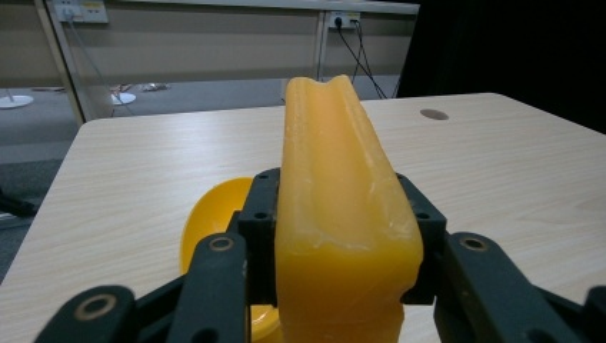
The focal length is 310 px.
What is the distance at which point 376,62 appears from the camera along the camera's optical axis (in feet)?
5.900

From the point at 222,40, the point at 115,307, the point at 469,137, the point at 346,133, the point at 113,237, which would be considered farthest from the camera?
the point at 222,40

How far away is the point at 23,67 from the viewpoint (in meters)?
1.266

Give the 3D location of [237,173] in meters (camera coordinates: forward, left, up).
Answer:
(0.346, 0.073, -0.002)

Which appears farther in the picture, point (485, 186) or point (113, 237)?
point (485, 186)

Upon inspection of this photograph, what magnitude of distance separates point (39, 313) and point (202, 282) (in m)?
0.212

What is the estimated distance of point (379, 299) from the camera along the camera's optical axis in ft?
0.226

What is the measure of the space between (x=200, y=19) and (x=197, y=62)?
19.8 cm

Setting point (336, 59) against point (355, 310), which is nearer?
point (355, 310)

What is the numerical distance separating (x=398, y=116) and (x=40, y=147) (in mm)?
1770

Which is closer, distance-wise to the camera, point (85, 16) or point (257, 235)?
point (257, 235)

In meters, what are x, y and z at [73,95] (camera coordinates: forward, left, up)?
(1.372, 1.024, 0.343)

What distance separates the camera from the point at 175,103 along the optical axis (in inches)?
79.90

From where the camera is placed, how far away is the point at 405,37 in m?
1.753

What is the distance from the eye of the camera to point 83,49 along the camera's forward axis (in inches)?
52.28

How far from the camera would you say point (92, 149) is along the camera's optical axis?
36.4 cm

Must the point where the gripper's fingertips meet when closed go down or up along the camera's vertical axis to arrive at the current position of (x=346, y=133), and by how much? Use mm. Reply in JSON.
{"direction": "up", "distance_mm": 20}

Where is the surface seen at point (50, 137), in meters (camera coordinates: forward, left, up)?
(1.607, 1.319, 0.177)

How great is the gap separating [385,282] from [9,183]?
5.715ft

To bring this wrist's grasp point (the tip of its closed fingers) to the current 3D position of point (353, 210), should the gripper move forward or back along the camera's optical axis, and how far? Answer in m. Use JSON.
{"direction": "back", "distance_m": 0.040}

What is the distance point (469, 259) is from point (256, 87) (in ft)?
8.066

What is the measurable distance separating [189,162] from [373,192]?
12.44 inches

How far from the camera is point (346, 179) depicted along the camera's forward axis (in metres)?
0.083

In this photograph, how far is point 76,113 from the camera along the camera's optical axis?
141.3cm

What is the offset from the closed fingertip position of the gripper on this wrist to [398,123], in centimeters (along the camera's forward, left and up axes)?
(39.1, -14.5, 8.6)

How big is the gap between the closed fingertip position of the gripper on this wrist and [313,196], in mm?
37

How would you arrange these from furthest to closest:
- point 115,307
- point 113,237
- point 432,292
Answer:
1. point 113,237
2. point 432,292
3. point 115,307
